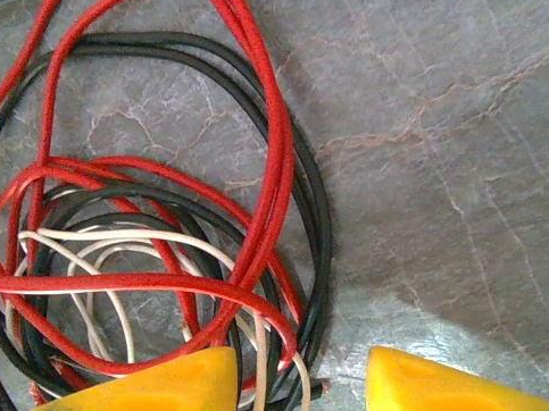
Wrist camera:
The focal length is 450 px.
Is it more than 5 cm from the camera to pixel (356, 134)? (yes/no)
Yes
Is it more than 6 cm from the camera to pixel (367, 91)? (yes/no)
Yes
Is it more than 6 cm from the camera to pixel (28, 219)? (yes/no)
Yes
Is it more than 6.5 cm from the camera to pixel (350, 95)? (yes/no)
Yes
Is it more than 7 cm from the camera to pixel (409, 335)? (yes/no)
Yes
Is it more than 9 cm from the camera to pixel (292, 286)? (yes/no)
Yes
